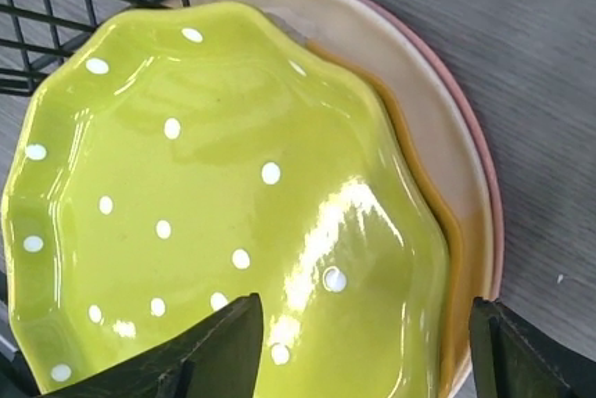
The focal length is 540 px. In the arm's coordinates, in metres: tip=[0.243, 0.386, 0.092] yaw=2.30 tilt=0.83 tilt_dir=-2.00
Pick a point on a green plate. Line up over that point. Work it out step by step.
Green plate: at (203, 164)
Going straight down, the gripper lands at: (400, 296)
Offset right in the picture ≈ -0.078 m
Offset up in the picture ≈ 0.042 m
Picture right, in the arm's axes = (cos(yaw), sin(yaw)) = (cos(2.30), sin(2.30)) = (-0.666, 0.746)
Picture up, in the arm's axes = (-sin(yaw), cos(yaw)) = (-0.746, -0.666)
Move = offset right * picture right + offset up * picture up = -0.078 * (-0.666, 0.746) + 0.042 * (-0.746, -0.666) = (0.021, -0.086) m
Goal = tip + move = (0.243, 0.386) + (0.021, -0.086) = (0.264, 0.300) m
Distance to move = sqrt(0.021^2 + (-0.086)^2) = 0.089 m
Lined up to begin with (within 0.02 m)? 0.089 >= 0.02, so no
